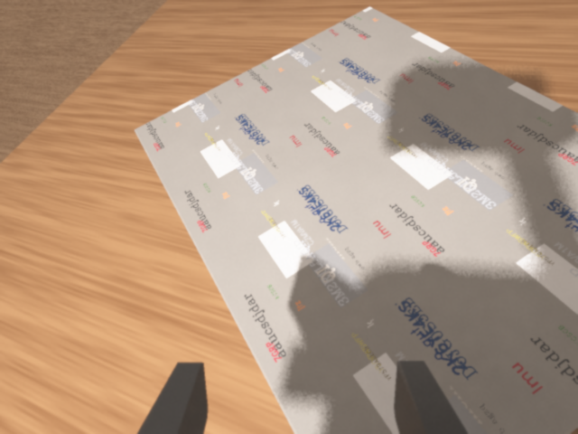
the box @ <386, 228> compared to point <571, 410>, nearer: Point <571, 410>.
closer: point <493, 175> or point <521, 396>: Point <521, 396>.
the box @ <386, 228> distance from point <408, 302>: 3.5 centimeters.
